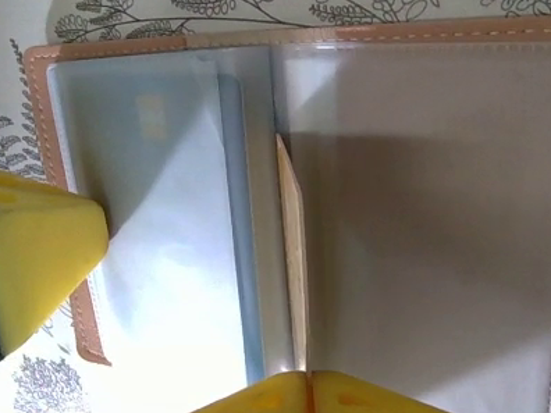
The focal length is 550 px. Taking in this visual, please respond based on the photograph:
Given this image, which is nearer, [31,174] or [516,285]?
[516,285]

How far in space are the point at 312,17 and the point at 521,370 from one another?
0.088m

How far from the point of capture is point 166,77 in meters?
0.129

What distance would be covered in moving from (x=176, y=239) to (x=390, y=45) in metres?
0.074

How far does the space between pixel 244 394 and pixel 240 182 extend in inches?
2.24

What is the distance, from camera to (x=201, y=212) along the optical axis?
136 millimetres

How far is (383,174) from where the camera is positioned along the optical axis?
114 millimetres

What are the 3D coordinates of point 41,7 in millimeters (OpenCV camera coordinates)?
(-68, -58, 158)

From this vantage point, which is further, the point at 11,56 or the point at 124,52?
the point at 11,56

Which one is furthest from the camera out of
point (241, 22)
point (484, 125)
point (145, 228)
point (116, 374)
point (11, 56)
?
point (116, 374)

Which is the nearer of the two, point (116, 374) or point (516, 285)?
point (516, 285)

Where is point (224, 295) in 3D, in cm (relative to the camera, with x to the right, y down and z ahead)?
(-1.3, 2.3, 14.3)

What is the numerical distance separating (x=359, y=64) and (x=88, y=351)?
136mm

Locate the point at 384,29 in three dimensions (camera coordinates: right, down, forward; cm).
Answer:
(2.2, -3.5, 10.6)

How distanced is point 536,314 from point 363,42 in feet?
0.213

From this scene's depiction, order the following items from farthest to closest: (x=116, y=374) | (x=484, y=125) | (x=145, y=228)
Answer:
(x=116, y=374) > (x=145, y=228) > (x=484, y=125)

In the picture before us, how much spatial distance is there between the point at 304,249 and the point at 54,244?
61 mm

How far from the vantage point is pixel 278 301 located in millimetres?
138

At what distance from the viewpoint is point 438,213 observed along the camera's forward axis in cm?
11.1

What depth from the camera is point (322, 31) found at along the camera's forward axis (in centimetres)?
11.4

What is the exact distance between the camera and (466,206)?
0.107m

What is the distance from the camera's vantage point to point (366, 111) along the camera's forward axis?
0.368ft

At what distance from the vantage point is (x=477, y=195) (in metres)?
0.105
